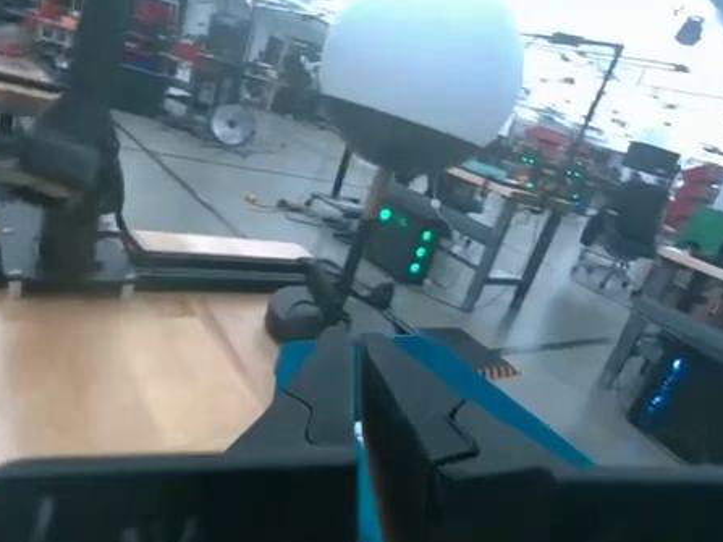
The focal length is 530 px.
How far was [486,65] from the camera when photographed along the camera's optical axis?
493 mm

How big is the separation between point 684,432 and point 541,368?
2.442ft

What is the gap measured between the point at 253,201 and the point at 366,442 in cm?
436.9

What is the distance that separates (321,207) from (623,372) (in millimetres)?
2681

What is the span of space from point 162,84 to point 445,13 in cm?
500.7

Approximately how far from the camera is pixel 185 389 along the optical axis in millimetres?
434

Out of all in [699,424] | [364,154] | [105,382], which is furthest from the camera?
[699,424]

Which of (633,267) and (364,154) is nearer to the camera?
(364,154)

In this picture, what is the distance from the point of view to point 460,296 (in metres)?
3.874

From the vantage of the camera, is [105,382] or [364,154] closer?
[105,382]

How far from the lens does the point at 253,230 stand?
11.842ft

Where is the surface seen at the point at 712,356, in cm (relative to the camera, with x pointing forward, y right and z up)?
(267.4, 169.5, -41.7)

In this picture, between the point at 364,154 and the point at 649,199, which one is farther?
the point at 649,199

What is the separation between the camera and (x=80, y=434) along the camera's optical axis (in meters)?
0.346

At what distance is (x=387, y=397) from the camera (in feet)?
0.266

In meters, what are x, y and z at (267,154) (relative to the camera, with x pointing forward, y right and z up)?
(5.159, -0.942, 1.160)

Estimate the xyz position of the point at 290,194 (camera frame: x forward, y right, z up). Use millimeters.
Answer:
(4822, -668, 704)

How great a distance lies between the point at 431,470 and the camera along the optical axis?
0.064 metres

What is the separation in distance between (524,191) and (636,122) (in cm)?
187.7

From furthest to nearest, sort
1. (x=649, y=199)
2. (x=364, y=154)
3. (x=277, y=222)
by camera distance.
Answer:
1. (x=649, y=199)
2. (x=277, y=222)
3. (x=364, y=154)

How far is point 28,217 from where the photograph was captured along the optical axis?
0.572m

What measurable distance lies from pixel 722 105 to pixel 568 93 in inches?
50.20

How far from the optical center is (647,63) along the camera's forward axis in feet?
15.410
